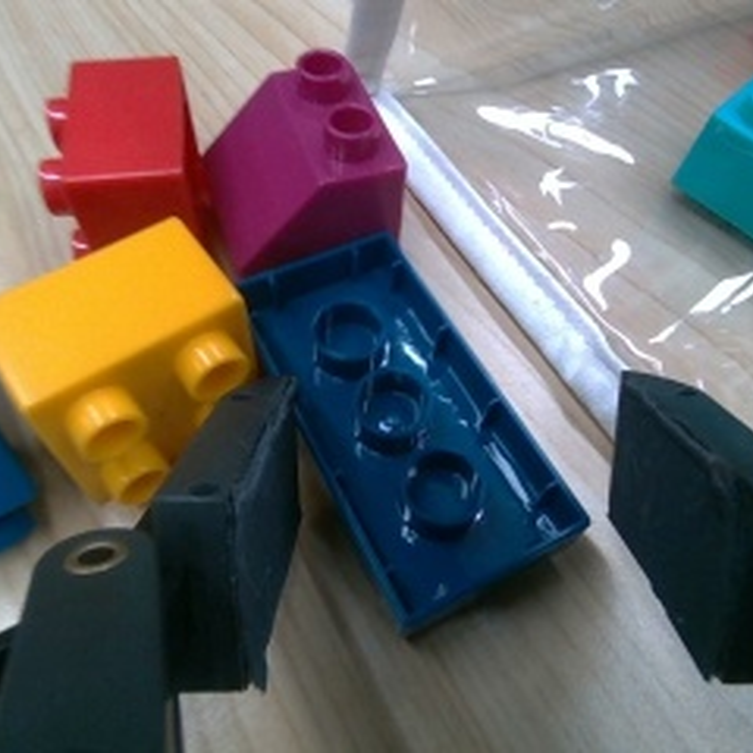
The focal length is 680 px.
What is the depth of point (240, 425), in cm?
7.8
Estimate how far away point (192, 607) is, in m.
0.064
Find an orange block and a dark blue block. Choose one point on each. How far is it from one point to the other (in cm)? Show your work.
Orange block: pixel (117, 343), depth ≈ 8.9 cm
Dark blue block: pixel (459, 509), depth ≈ 10.3 cm
Difference across the image ≈ 5.2 cm
Depth difference = 10.3 − 8.9 = 1.4 cm
Straight-line distance = √(difference across the image² + depth difference²) = √(5.2² + 1.4²) = 5.4 cm
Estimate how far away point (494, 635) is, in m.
0.103
